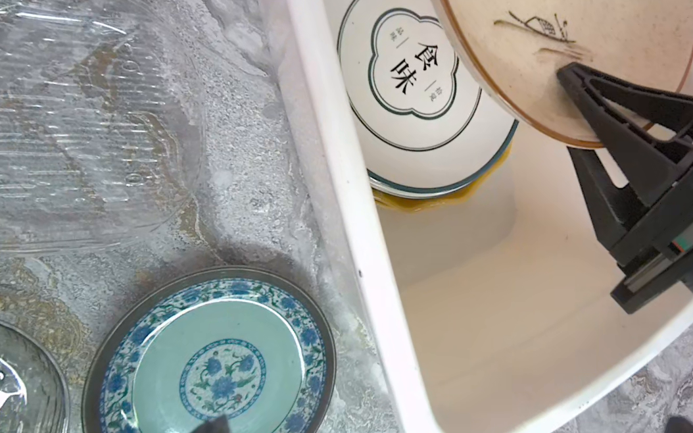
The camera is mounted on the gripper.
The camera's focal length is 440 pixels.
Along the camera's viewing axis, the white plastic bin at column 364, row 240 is 17.3 centimeters out.
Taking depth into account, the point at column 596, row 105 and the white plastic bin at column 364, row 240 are 11.9 centimeters apart.
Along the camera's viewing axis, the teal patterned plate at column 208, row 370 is 34.1 centimeters out.
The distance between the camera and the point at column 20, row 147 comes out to 30.3 centimeters.
